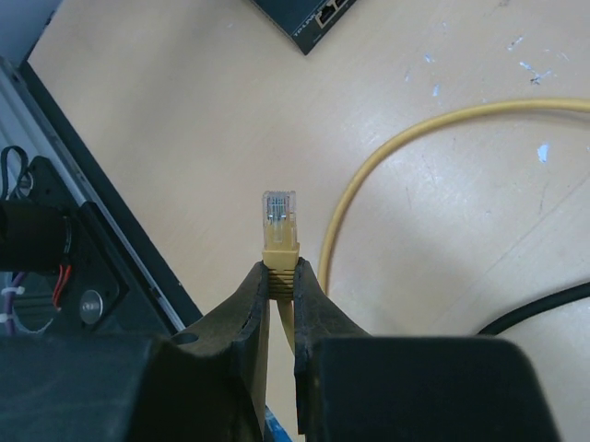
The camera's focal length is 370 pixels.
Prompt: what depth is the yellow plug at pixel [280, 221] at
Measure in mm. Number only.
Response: 133

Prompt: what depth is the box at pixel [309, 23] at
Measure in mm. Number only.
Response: 243

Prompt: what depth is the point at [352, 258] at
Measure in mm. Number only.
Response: 232

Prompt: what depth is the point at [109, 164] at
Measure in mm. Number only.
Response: 342

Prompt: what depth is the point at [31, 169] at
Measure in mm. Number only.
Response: 377

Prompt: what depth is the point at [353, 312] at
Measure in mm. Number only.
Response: 227

